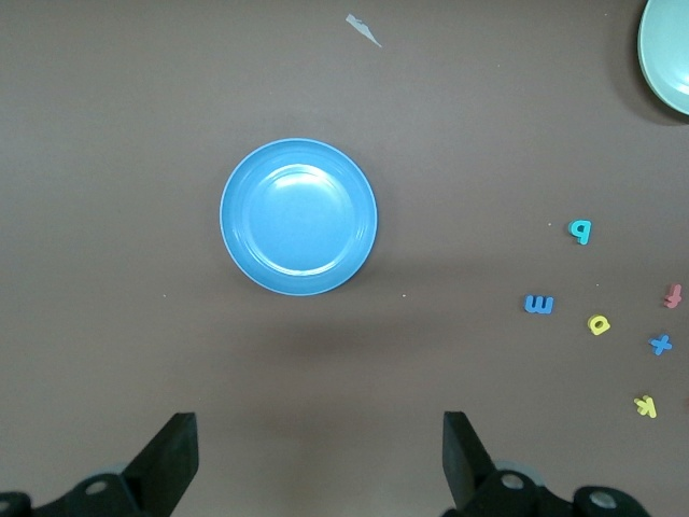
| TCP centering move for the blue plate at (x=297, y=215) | Left: 0.055 meters; up: 0.090 meters |
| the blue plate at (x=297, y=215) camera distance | 0.541 meters |
